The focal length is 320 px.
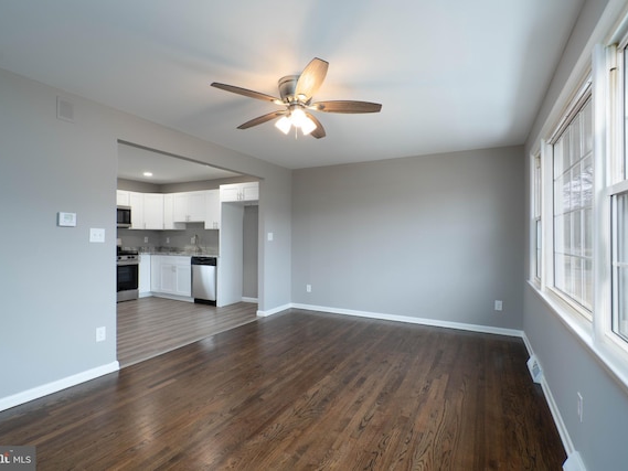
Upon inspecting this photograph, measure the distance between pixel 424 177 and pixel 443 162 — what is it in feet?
1.02

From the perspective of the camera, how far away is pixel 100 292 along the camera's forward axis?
2.90 m

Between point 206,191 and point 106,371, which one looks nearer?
point 106,371

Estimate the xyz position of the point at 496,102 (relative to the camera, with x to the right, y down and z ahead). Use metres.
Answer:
(1.62, -1.19, 2.86)

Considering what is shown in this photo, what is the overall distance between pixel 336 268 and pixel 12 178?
4.05 m

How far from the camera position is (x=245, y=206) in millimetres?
6309

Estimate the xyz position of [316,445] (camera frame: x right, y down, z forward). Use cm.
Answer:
(1, 129, 196)

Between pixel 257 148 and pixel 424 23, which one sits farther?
pixel 257 148

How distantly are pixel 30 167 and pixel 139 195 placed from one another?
4.55 metres

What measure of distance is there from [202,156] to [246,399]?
9.21ft

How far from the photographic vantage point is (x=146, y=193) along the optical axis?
6910 mm

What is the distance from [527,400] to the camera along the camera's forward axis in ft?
8.15

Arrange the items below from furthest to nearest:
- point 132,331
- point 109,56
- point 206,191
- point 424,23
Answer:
point 206,191, point 132,331, point 109,56, point 424,23

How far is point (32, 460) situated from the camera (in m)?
1.80

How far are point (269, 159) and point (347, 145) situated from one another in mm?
1372

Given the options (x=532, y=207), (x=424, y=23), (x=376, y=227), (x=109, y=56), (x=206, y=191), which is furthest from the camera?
(x=206, y=191)

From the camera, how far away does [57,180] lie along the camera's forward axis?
8.58ft

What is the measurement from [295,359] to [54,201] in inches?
102

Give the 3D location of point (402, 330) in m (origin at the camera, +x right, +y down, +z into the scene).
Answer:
(1.20, 1.29, 4.37)

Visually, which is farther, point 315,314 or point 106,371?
point 315,314

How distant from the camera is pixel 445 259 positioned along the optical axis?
4.52 m

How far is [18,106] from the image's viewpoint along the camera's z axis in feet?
7.85

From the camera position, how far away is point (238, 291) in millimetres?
6168
